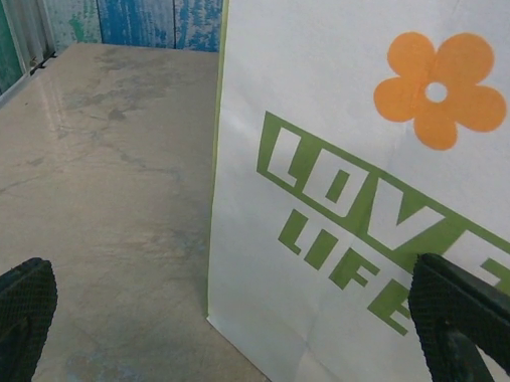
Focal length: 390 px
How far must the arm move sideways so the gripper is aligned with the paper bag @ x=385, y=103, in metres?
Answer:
0.035 metres to the right
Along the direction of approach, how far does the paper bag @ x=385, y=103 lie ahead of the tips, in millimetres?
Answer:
15 millimetres
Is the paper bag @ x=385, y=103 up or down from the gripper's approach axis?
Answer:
up
